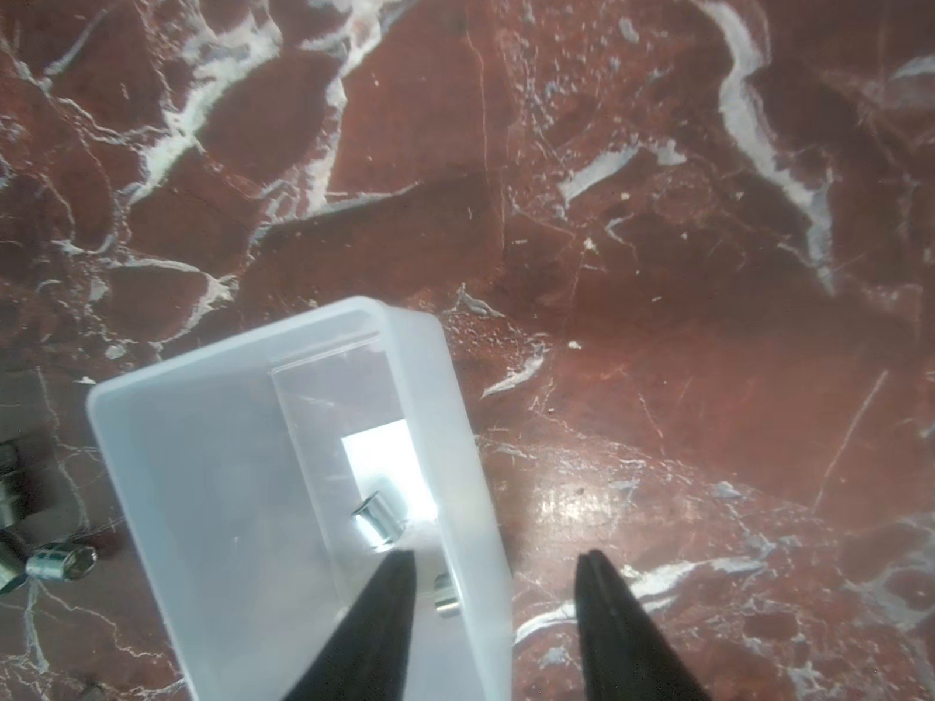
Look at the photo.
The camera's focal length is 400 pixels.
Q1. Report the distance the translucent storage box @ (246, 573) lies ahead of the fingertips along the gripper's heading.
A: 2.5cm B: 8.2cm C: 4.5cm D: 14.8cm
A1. C: 4.5cm

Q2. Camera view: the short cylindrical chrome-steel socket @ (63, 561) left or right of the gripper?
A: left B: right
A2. A: left

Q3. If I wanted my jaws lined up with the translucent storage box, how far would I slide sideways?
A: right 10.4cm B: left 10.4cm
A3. B: left 10.4cm

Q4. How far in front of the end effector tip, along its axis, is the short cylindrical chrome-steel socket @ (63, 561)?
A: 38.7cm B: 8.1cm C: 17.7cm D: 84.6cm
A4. B: 8.1cm

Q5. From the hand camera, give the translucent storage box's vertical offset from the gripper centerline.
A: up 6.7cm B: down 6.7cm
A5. B: down 6.7cm

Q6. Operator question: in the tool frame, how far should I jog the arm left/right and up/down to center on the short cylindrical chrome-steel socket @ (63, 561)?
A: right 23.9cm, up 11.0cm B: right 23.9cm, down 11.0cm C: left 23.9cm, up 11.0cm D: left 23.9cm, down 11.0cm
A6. D: left 23.9cm, down 11.0cm

